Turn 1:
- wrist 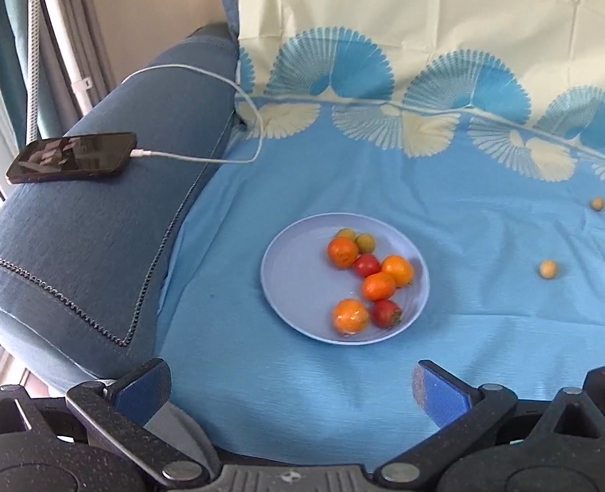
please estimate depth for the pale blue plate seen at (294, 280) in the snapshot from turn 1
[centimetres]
44.3cm
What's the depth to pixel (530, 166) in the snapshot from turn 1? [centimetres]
62.6cm
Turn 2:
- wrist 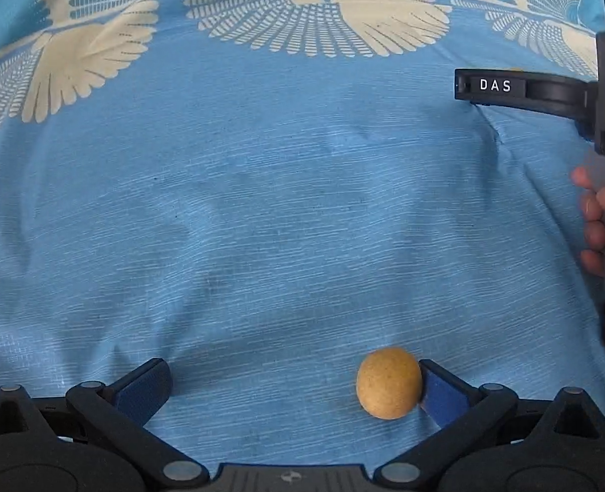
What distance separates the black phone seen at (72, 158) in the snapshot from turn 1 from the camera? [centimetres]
35.6cm
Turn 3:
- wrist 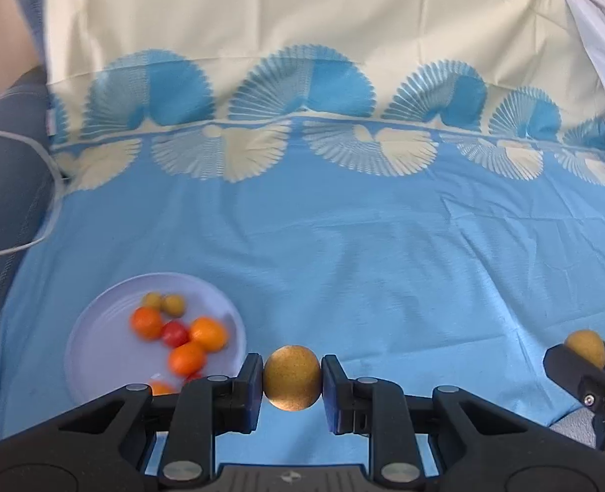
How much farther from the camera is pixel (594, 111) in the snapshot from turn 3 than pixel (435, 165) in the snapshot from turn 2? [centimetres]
56.7cm
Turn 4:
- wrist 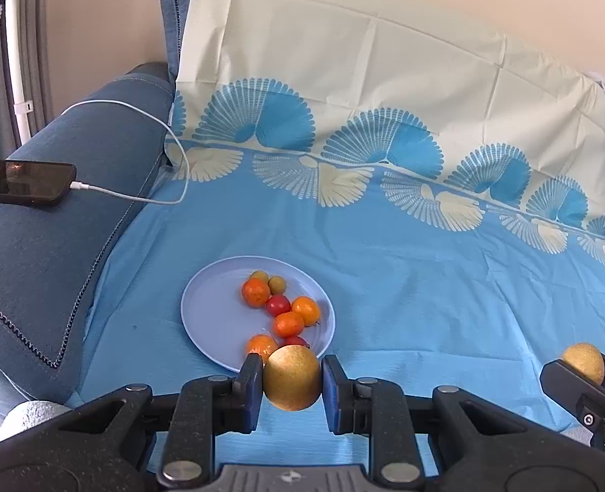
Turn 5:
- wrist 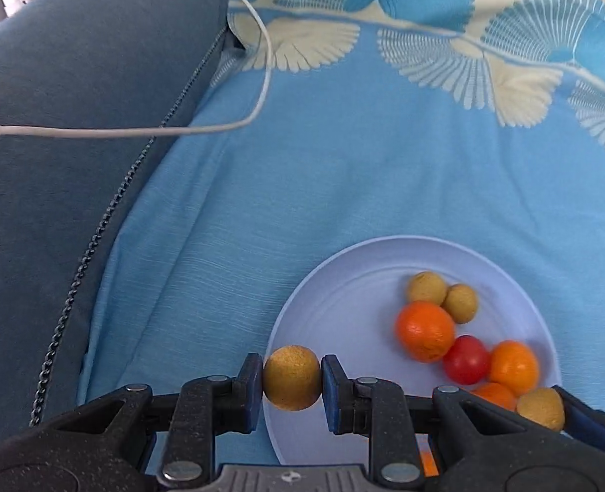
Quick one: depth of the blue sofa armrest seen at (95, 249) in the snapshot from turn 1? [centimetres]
32.1cm
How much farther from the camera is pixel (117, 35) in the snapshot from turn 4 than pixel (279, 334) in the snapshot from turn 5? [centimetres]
60.0cm
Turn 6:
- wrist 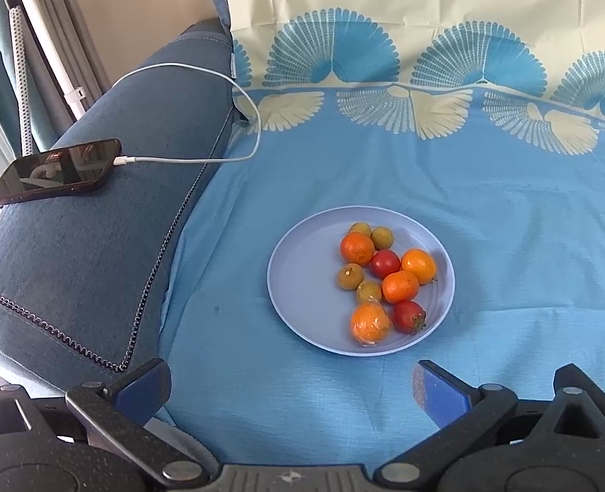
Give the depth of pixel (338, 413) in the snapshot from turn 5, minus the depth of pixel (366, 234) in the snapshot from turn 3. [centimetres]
-42.6cm
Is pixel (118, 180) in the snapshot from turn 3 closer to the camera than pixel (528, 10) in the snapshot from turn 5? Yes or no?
No
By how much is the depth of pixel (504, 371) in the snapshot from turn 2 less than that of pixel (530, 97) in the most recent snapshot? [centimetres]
43.9cm
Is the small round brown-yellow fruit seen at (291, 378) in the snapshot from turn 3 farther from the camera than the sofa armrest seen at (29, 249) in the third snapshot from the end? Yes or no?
No
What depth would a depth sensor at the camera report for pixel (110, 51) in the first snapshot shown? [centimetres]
89.7cm
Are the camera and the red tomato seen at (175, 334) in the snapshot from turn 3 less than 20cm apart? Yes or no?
No
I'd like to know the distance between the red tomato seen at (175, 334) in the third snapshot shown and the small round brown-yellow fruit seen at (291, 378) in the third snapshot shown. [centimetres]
27.9cm
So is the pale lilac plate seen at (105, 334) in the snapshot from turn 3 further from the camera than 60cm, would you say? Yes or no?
No
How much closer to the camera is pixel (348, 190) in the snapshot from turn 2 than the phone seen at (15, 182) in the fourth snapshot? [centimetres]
14.3cm
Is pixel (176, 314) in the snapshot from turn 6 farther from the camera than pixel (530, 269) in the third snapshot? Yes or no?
No
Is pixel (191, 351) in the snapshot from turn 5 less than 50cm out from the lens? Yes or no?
Yes
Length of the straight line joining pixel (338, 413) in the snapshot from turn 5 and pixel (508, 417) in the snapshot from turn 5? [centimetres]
4.7cm
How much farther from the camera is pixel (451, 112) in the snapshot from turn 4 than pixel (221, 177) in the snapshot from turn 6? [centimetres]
23.8cm
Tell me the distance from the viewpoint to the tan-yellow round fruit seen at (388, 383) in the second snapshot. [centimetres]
12.4cm
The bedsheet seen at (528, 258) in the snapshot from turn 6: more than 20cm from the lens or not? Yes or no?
Yes
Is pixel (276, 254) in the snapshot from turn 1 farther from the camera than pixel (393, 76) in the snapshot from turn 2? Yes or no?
Yes
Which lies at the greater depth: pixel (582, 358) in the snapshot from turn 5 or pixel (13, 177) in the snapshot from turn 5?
Pixel (582, 358) in the snapshot from turn 5
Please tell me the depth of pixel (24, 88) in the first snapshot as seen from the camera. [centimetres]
68.3cm
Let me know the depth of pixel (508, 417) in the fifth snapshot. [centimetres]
7.4cm
